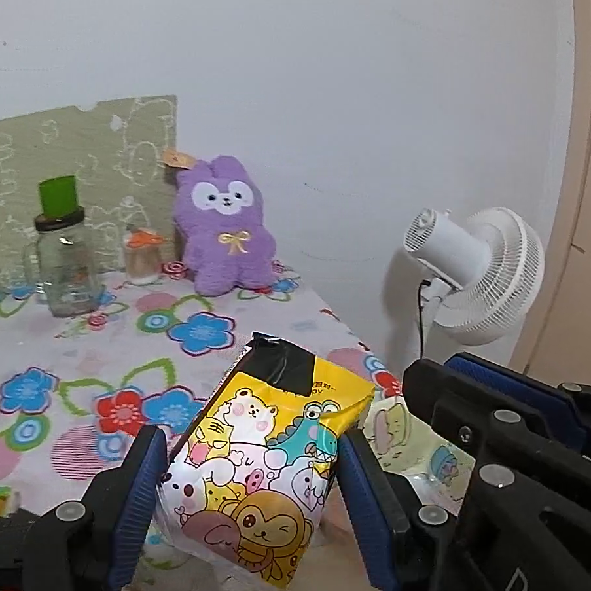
With respect to the yellow cartoon-print soft pack, the green lid is positioned to the left in the frame.
Relative to the yellow cartoon-print soft pack, the green lid in camera depth is farther.
If the robot picked up the green lid, it would carry it to the purple plush bunny by moving it to the right in the frame.
Camera depth of the yellow cartoon-print soft pack relative to the purple plush bunny: closer.
the depth move for the yellow cartoon-print soft pack to reach the white fan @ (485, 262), relative to the camera, is farther
Moving the white fan over to the green lid requires a horizontal shift in the frame to the left.
